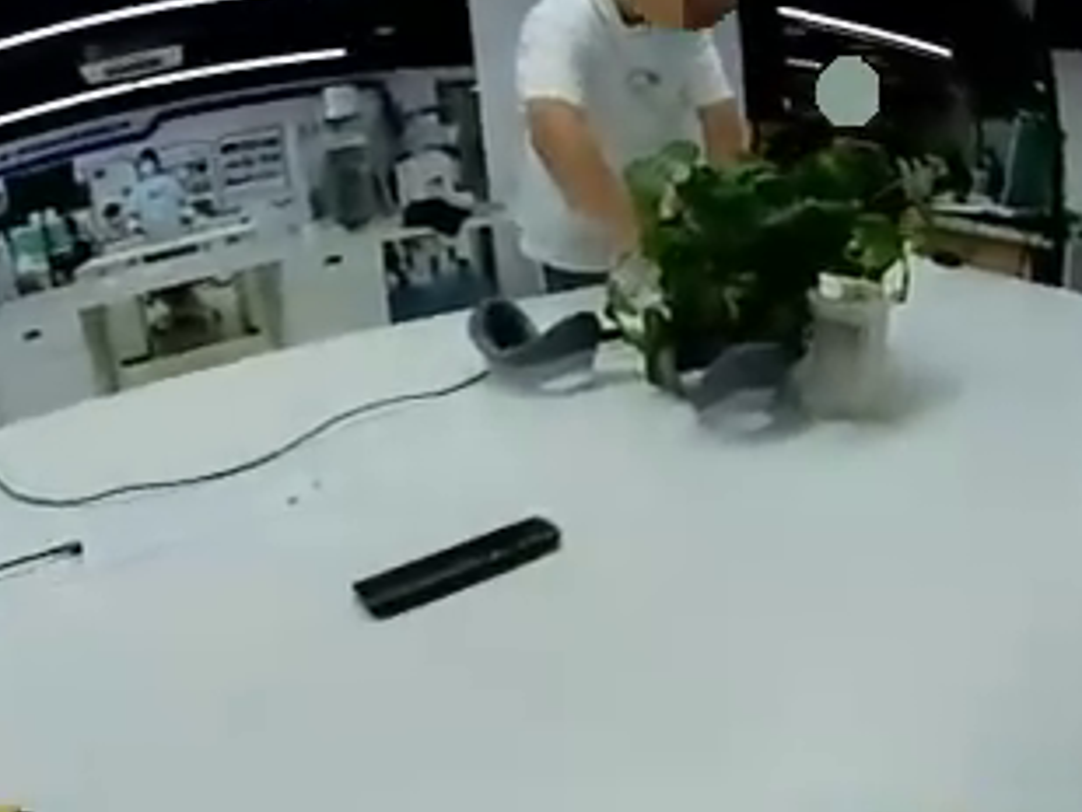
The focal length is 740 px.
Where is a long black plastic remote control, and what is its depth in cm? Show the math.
Position in the image: (400, 589)
Edges: (360, 604), (557, 530)
Size in pixels = sqrt((557 - 360)^2 + (604 - 530)^2) = 210 px
Real size ≈ 14.8 cm
Distance = focal length * real size / size in pixels = 740 * 14.8 / 210 = 52.2 cm
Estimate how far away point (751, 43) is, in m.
2.909
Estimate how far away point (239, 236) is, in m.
2.902
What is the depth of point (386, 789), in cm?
33.1
